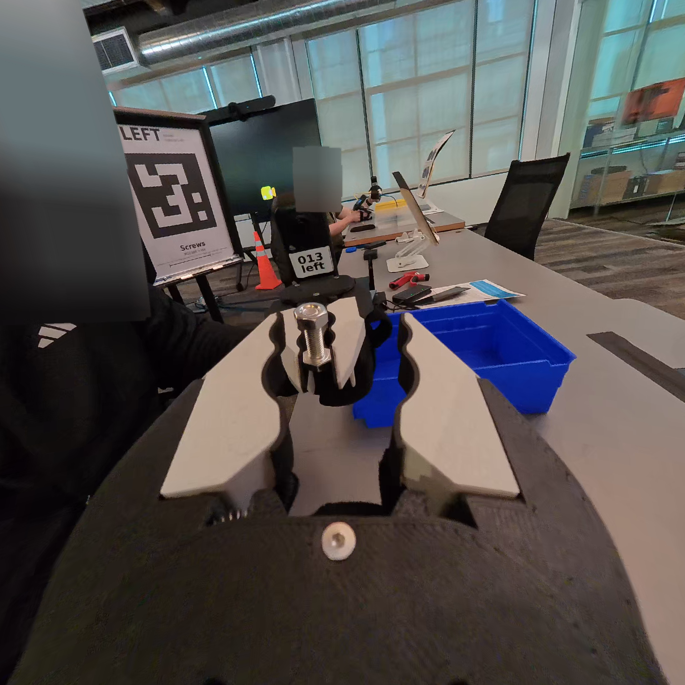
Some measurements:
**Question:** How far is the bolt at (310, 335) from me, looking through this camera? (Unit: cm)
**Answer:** Its depth is about 16 cm.

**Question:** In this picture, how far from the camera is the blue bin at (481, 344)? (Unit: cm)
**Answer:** 58 cm, roughly.

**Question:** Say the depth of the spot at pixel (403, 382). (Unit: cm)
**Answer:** Its depth is about 11 cm.

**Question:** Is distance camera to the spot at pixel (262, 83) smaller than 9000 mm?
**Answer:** yep

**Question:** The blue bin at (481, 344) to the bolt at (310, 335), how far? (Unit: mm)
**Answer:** They're about 515 mm apart.

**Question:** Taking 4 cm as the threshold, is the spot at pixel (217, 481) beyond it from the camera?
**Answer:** yep

